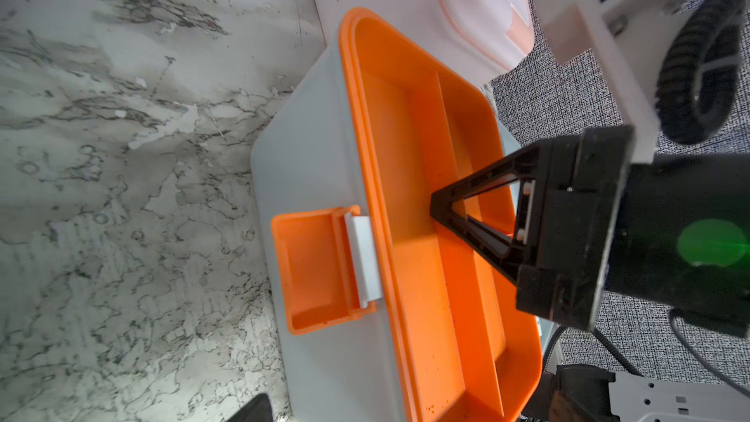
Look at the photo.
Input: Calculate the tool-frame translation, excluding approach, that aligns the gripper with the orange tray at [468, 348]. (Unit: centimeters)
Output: 4.3 centimeters right, 5.3 centimeters down
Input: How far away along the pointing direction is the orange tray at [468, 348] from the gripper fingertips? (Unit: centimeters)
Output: 7.7 centimeters
